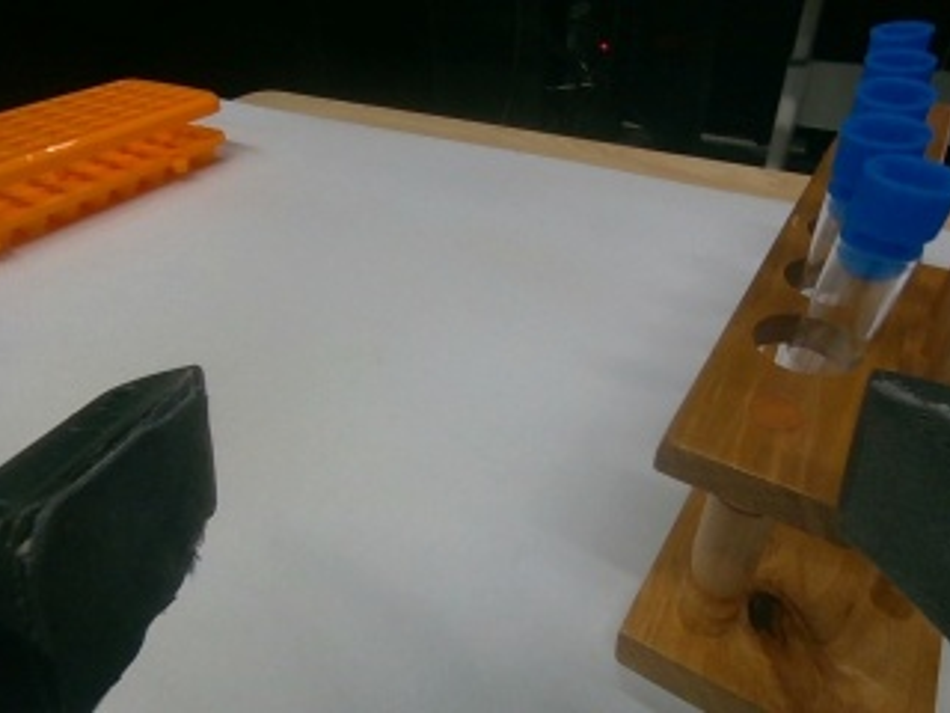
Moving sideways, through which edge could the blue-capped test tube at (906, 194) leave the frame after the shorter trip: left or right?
Right
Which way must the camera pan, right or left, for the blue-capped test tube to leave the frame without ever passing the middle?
Left
